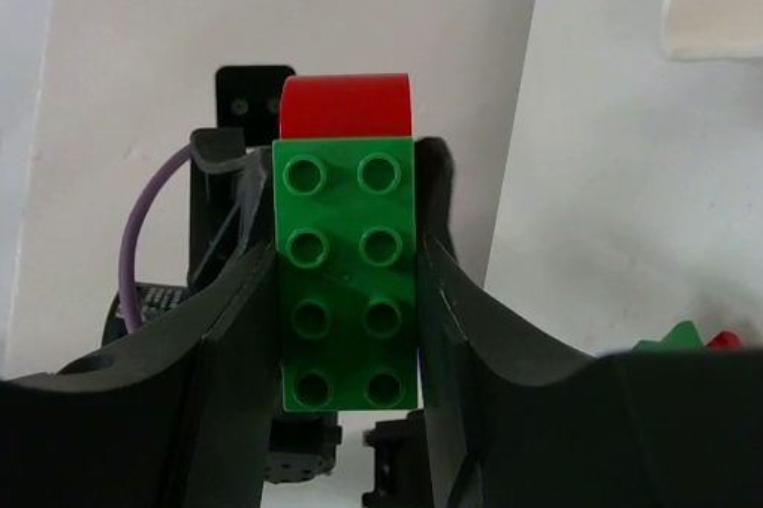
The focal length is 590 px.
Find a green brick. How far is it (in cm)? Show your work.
Location: (344, 196)
Endpoints: (342, 139), (349, 410)
Size in the image = √((349 - 342)² + (410 - 139)²) = 271 px
True size ≈ 5.9 cm
Depth = focal length × true size / size in the image = 590 × 5.9 / 271 = 12.8 cm
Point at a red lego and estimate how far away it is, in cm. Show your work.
Location: (355, 105)
Endpoints: (279, 107), (409, 104)
Size in the image = √((409 - 279)² + (107 - 104)²) = 130 px
True size ≈ 3.0 cm
Depth = focal length × true size / size in the image = 590 × 3.0 / 130 = 13.6 cm
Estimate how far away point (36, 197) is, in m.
0.695
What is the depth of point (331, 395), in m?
0.128
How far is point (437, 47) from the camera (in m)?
0.742
